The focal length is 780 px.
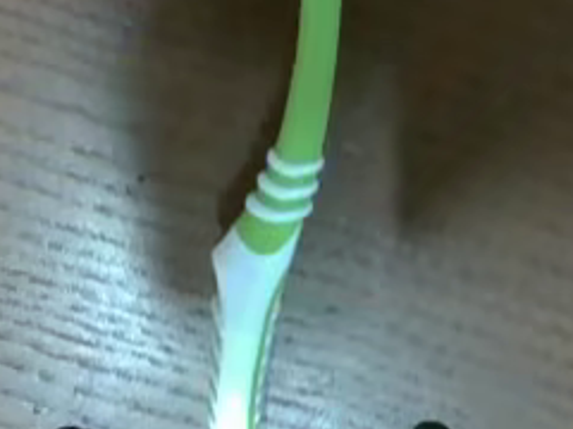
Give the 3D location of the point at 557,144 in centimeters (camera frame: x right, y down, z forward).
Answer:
(3.9, -1.0, 11.6)

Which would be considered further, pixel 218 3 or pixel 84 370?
pixel 84 370

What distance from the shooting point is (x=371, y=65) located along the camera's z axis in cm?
11.2

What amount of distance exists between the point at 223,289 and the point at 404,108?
3.8 cm

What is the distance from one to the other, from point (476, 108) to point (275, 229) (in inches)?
1.34

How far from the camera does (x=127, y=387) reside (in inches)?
5.15

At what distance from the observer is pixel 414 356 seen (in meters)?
0.128

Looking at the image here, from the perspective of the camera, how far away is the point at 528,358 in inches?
5.01

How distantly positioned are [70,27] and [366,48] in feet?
0.142

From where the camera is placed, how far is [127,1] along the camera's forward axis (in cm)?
11.0

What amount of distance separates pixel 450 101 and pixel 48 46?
5.9cm

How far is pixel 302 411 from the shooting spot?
13.1 centimetres

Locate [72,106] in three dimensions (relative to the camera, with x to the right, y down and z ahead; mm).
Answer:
(-33, -16, 115)

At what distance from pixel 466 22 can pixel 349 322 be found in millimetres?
50

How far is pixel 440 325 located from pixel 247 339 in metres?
0.031

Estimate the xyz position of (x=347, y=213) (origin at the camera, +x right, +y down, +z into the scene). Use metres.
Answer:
(0.009, 0.000, 0.120)

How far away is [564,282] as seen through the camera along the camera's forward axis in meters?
0.123

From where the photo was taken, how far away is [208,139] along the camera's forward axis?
0.116 meters

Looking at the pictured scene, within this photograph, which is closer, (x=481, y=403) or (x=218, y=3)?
(x=218, y=3)

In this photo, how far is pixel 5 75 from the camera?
4.48 inches
